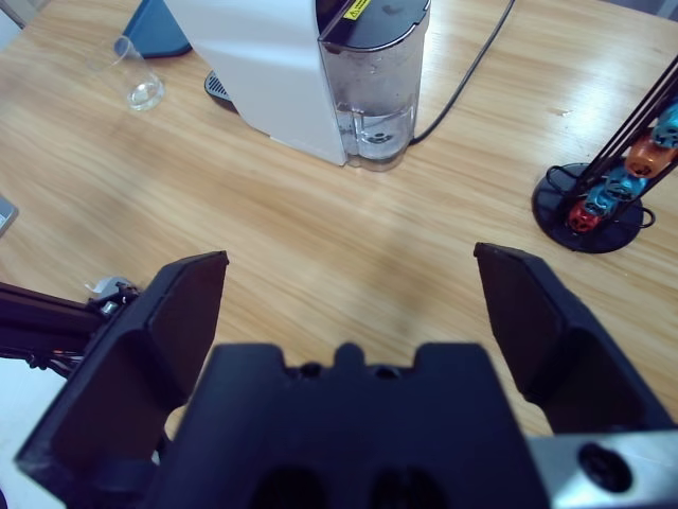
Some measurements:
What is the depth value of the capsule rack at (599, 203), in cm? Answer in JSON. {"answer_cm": 28.3}
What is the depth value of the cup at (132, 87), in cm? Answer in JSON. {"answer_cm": 48.0}
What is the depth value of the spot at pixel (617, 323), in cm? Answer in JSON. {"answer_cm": 31.1}
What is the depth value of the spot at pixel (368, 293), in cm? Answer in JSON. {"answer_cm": 35.9}
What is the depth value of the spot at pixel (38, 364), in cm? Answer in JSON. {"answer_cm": 30.5}
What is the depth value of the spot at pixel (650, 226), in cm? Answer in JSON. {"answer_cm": 33.5}
